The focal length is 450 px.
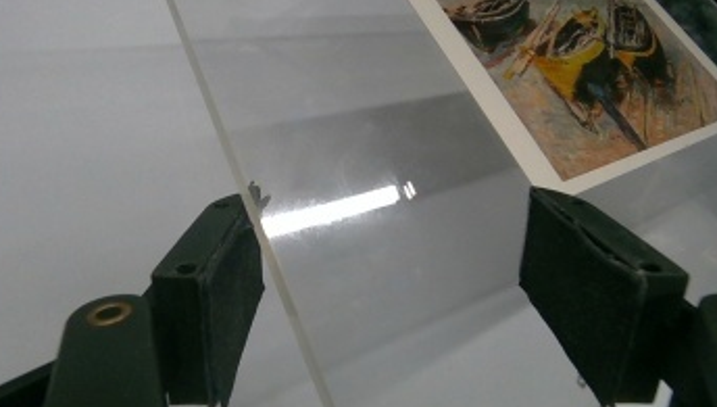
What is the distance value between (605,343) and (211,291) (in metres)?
0.065

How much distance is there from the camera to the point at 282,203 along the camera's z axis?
0.627 ft

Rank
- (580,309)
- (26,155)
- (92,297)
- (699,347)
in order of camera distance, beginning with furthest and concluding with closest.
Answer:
1. (26,155)
2. (92,297)
3. (580,309)
4. (699,347)

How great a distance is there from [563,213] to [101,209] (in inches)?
6.07

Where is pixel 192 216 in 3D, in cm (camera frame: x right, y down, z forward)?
(-6.5, 0.5, 17.4)

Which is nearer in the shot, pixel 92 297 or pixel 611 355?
pixel 611 355

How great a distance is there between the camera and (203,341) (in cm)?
6.9

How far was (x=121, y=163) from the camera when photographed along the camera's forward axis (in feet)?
0.584

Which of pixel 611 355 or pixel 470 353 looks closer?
pixel 611 355

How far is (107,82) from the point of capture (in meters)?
0.202

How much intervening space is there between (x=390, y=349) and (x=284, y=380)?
0.046 metres

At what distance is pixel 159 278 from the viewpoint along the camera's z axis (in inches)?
2.65

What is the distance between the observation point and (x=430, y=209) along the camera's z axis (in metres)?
0.221

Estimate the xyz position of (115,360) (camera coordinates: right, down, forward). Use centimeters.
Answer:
(-3.0, 1.9, 5.5)

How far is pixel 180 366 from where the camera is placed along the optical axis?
70 millimetres

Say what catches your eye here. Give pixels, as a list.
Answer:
- clear pane (372, 155)

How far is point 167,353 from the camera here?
2.75 inches

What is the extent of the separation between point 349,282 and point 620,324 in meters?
0.120
